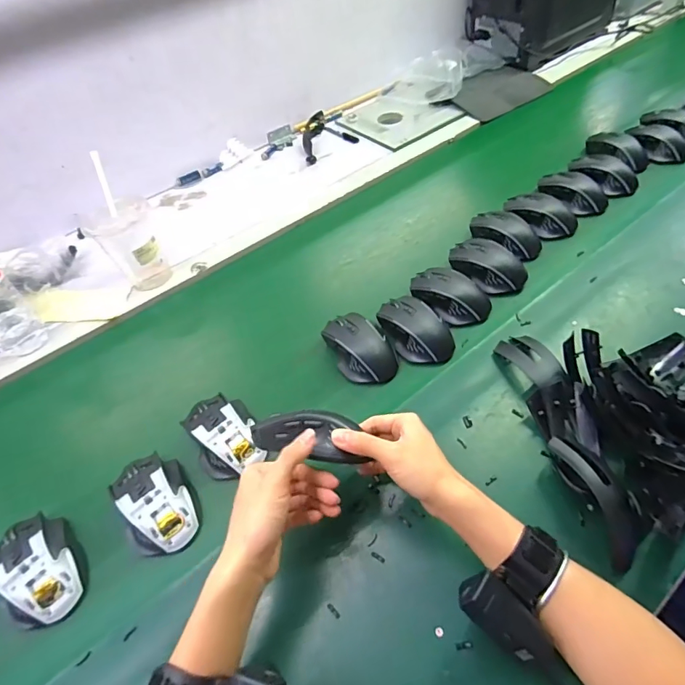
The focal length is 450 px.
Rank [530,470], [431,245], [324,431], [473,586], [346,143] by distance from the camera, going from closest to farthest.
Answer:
[473,586]
[324,431]
[530,470]
[431,245]
[346,143]

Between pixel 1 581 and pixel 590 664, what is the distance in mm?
523

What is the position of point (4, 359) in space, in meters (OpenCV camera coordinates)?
(-0.489, 0.024, 0.683)

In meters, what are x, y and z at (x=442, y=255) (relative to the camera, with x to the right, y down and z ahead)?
(0.155, -0.134, 0.686)

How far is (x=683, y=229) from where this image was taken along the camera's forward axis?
66.7 centimetres

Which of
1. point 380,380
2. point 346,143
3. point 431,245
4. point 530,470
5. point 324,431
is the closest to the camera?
point 324,431

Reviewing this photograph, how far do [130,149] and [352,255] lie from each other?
18.80 inches

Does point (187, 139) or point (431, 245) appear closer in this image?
point (431, 245)

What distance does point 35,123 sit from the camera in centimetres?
75.1

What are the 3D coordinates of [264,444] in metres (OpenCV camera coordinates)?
(-0.071, 0.094, 0.424)

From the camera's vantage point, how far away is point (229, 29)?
2.672 ft

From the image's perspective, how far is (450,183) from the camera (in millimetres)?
847

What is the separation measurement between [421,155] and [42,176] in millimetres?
687

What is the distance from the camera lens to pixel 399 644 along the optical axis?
395 millimetres

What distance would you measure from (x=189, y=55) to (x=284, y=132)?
245 millimetres

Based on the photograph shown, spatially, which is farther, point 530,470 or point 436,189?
point 436,189

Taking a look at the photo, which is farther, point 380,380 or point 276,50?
point 276,50

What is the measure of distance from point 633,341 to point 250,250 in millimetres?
589

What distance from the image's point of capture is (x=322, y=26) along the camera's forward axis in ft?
3.03

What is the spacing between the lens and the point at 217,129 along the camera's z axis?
911mm

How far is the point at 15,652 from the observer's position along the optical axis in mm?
440

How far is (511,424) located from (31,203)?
2.789ft

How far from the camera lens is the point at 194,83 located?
0.84 metres
